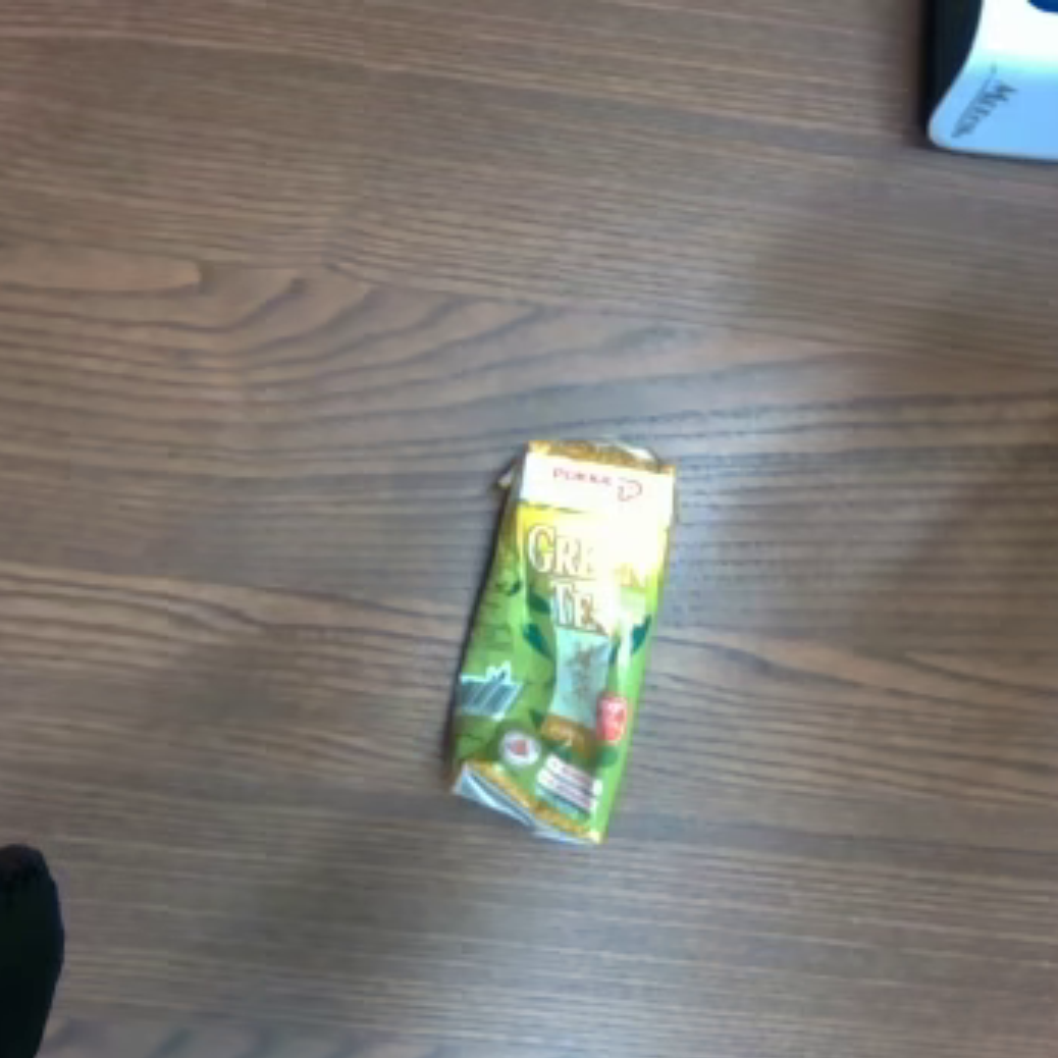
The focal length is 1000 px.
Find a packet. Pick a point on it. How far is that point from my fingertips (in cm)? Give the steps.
Where the fingertips would meet: pixel (553, 906), depth: about 9.5 cm
Packet: pixel (564, 625), depth: about 33.9 cm
Forward = object depth - fingertip depth = 33.9 - 9.5 = 24.4 cm
Right of the fingertips: about 0.1 cm
Down from the fingertips: about -1.0 cm
Total distance = sqrt(forward^2 + right^2 + down^2) = sqrt(24.4^2 + 0.1^2 + (-1.0)^2) = 24.4 cm
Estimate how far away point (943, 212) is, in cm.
41.3
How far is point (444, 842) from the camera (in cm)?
37.2
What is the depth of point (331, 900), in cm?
36.7
